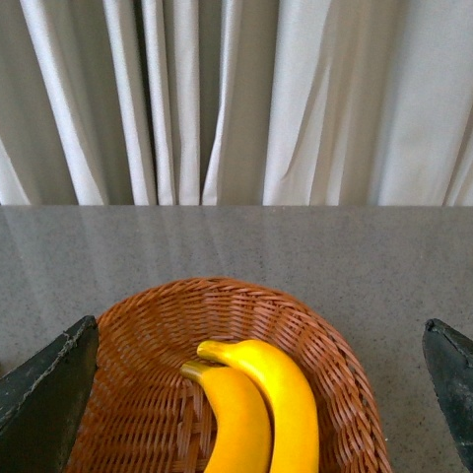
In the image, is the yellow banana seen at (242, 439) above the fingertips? no
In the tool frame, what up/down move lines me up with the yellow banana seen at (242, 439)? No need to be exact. 17 cm down
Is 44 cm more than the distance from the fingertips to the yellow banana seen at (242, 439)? yes
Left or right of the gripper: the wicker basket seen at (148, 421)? left
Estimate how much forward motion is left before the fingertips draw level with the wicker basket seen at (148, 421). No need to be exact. approximately 12 cm
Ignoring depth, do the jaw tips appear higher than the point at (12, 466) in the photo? yes
